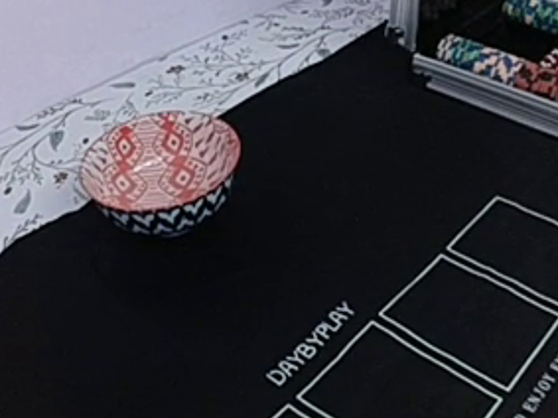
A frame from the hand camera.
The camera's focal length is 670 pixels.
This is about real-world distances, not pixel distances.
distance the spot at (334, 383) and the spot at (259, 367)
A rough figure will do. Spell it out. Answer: five centimetres
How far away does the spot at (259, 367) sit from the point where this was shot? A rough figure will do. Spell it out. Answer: forty centimetres
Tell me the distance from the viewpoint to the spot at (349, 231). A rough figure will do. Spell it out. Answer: forty-eight centimetres
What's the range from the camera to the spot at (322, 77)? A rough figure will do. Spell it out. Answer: sixty-four centimetres
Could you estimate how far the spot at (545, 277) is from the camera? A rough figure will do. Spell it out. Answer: forty-three centimetres
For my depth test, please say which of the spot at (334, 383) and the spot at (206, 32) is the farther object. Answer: the spot at (206, 32)
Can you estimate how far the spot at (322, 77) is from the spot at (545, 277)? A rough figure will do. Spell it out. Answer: thirty-one centimetres
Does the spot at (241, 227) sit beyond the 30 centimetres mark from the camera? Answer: yes
